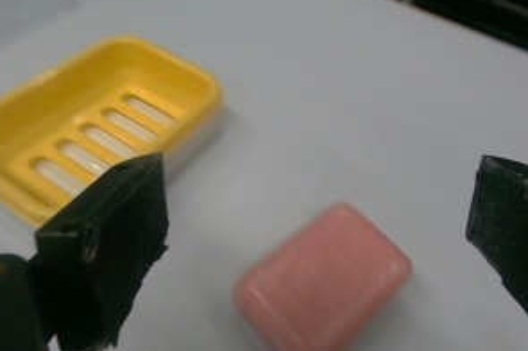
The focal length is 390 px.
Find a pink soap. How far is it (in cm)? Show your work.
Position in the image: (323, 285)
Edges: (267, 341), (379, 230)
Size in the image = √((379 − 267)² + (341 − 230)²) = 158 px
Real size ≈ 7.6 cm
Depth = focal length × real size ÷ size in the image = 390 × 7.6 ÷ 158 = 18.8 cm
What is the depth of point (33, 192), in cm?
20.2
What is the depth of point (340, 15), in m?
0.385
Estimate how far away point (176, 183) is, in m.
0.232
